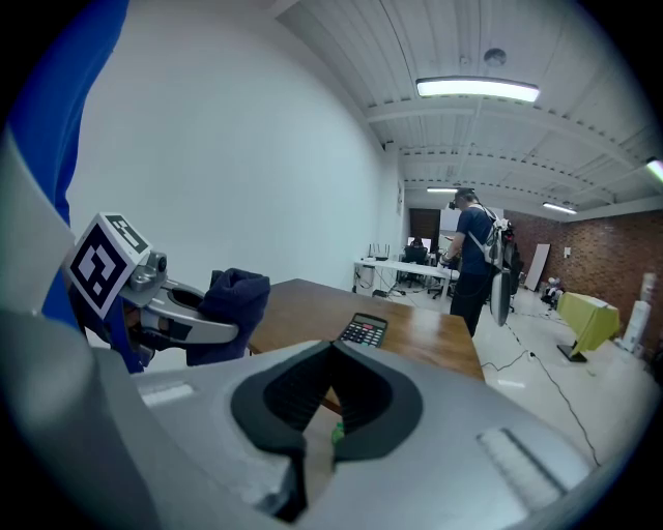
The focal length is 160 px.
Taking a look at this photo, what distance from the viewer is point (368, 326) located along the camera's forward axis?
1.468ft

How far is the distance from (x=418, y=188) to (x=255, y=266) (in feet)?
15.84

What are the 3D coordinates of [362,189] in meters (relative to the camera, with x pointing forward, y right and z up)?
(1.840, 0.371, 0.922)

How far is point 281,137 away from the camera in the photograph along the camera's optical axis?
779mm

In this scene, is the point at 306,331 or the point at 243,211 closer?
the point at 306,331

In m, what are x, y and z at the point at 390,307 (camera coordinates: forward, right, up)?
(0.558, 0.217, -0.168)

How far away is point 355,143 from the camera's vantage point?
5.331 feet

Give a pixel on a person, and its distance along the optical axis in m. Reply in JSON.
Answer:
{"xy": [474, 258], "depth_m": 0.894}

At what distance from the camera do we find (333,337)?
402mm

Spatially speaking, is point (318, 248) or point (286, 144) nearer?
point (286, 144)

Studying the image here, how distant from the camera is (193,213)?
1.599 ft

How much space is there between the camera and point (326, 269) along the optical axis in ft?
4.41

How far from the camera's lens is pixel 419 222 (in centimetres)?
382.6

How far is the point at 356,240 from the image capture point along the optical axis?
182.0 cm

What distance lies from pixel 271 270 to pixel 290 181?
1.853ft

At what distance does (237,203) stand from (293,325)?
0.61 metres

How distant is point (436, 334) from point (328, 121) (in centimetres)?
171.8

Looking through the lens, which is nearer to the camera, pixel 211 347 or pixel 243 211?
pixel 211 347
